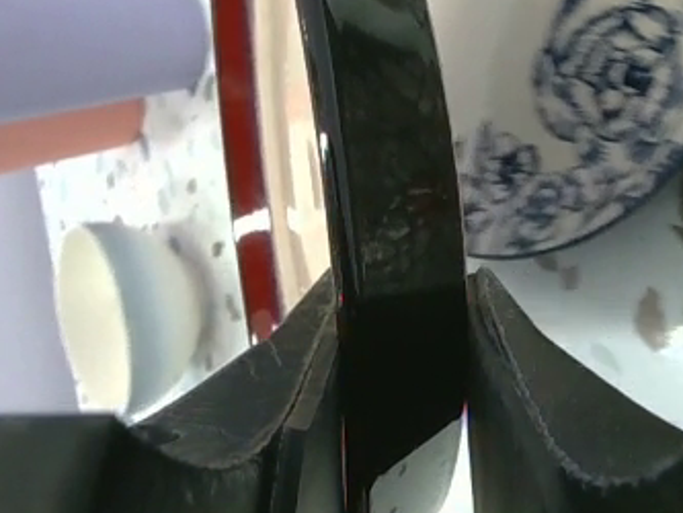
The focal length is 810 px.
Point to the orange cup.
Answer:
(3, 144)

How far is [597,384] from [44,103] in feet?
1.265

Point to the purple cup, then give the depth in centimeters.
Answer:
(64, 31), 41.1 centimeters

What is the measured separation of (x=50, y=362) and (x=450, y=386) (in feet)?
2.424

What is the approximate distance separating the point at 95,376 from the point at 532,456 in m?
0.483

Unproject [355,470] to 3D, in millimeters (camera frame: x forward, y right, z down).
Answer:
(114, 2, 29)

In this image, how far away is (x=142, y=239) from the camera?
1.600 feet

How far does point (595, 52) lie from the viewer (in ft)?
0.799

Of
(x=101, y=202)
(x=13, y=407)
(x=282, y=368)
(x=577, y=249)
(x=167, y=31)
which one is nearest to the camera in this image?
(x=282, y=368)

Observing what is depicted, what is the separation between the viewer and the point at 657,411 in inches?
10.26

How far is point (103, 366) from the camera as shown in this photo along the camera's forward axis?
51.6cm

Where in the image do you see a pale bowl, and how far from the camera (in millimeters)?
(126, 308), 453 millimeters

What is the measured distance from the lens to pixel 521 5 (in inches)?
10.59

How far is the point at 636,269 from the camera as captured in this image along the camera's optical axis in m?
0.256

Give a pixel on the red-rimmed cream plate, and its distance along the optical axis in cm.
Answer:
[359, 93], 10.5 cm

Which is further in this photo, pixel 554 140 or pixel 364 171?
pixel 554 140

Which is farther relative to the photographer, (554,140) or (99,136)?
(99,136)

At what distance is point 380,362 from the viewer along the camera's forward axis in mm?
111

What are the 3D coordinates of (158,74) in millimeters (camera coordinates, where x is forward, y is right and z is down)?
(454, -101, -102)

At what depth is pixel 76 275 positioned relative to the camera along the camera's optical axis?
1.732 feet
